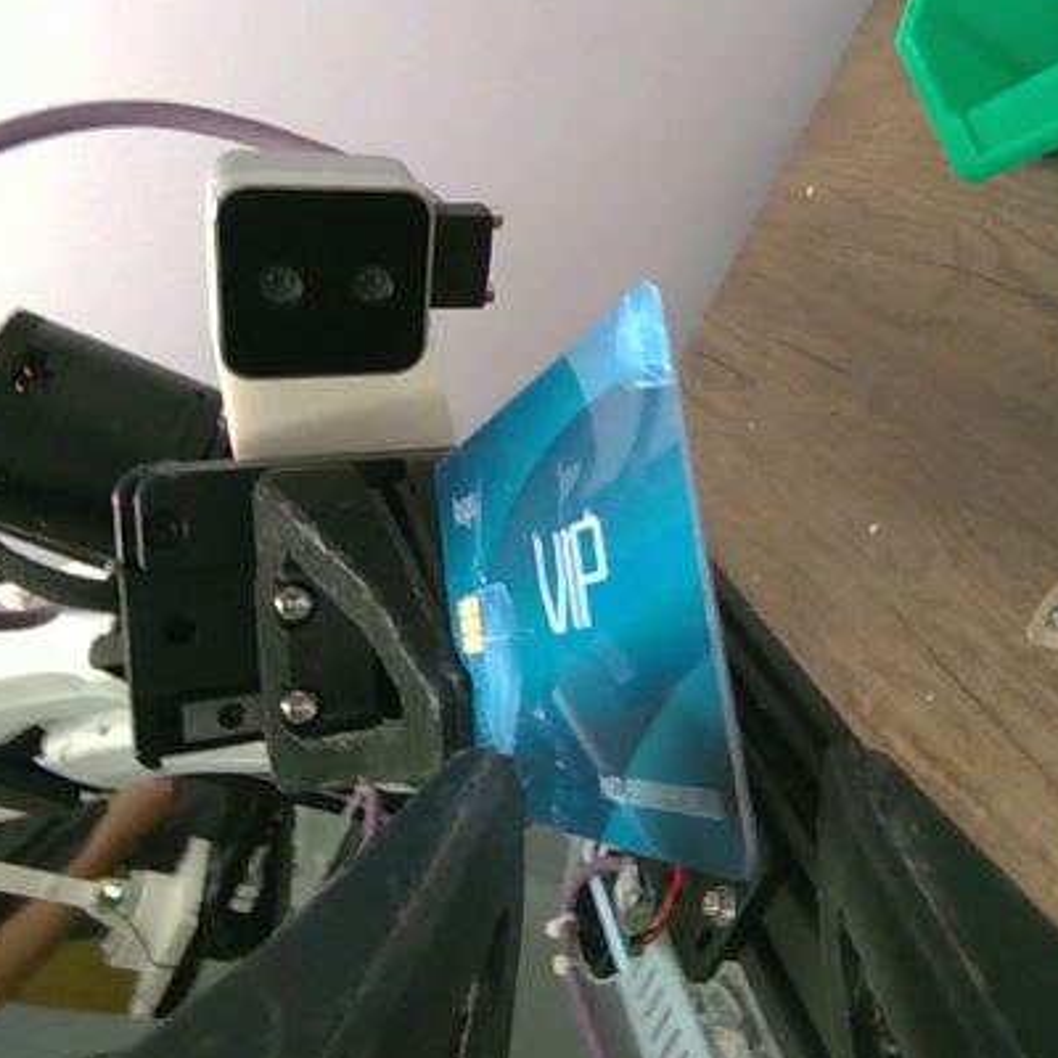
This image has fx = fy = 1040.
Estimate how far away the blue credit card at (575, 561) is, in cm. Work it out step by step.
Real size ≈ 5.4 cm
Opposite edges: (543, 374), (625, 851)
Size in the image = √((625 − 543)² + (851 − 374)²) = 484 px
Distance from the camera = focal length × real size ÷ size in the image = 1040 × 5.4 ÷ 484 = 11.6 cm
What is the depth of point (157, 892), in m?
1.261
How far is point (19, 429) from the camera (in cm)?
25.8
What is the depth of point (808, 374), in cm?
54.3
